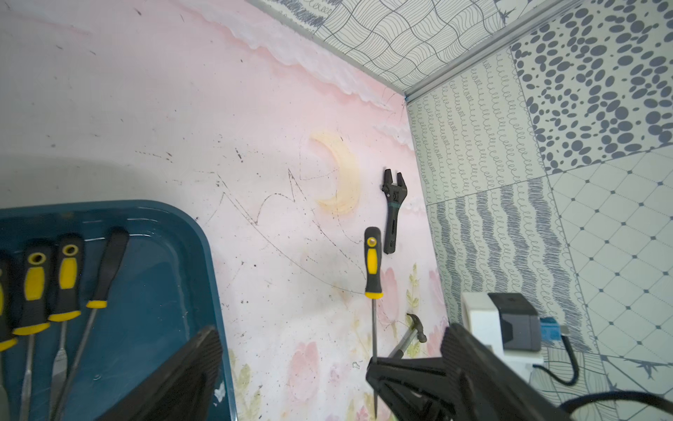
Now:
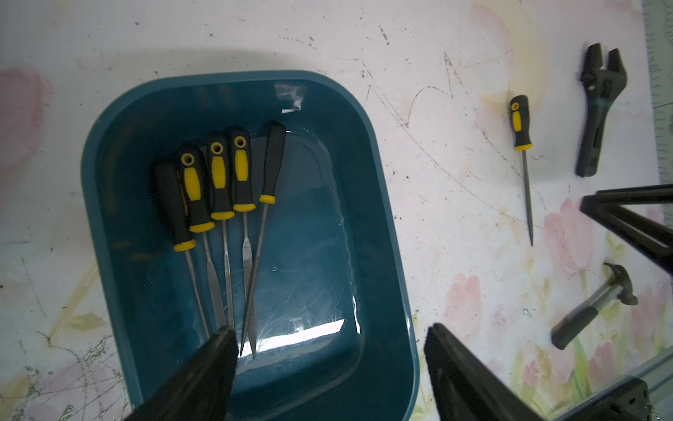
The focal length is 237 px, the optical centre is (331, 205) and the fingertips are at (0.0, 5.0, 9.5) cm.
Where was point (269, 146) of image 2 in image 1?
[107, 251]
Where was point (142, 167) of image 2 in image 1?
out of view
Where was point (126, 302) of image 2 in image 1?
out of view
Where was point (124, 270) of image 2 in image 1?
out of view
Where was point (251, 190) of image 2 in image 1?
[77, 296]
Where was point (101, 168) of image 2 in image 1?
out of view
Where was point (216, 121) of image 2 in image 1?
[42, 232]
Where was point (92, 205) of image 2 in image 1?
out of view
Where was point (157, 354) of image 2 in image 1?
out of view
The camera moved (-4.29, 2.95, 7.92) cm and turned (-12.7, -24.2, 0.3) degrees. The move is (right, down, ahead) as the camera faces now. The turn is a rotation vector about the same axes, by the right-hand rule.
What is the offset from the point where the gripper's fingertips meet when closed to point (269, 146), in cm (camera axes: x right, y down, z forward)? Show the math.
Match in image 1: (107, 251)
Lens distortion: small, but non-square pixels can throw off triangulation
Depth ≈ 18.9 cm
Right of the camera ≈ -4.9 cm
Down from the camera ≈ -4.4 cm
Offset = (right, down, depth) - fingertips = (-4.9, -4.4, 18.9) - (0.0, 5.0, 9.5) = (-4.9, -9.4, 9.4) cm
Between the fingers? no
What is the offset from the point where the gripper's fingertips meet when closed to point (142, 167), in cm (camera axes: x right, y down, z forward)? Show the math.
Match in image 1: out of view, so can't triangulate
Depth ≈ 16.3 cm
Right of the camera ≈ -13.1 cm
Down from the camera ≈ -2.4 cm
Offset = (right, down, depth) - fingertips = (-13.1, -2.4, 16.3) - (0.0, 5.0, 9.5) = (-13.1, -7.4, 6.8) cm
Between the fingers? no
